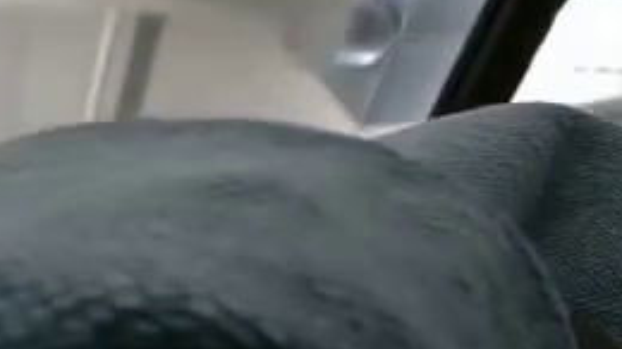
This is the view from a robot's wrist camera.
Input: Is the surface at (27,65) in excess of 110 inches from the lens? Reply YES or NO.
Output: NO
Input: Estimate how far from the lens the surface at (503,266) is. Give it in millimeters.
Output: ~72 millimeters
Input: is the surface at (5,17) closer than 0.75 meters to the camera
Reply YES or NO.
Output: NO
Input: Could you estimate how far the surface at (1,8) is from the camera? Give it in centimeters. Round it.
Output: ~119 centimeters
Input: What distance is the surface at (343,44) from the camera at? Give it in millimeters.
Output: ~1328 millimeters
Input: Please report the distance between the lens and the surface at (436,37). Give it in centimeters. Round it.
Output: ~136 centimeters
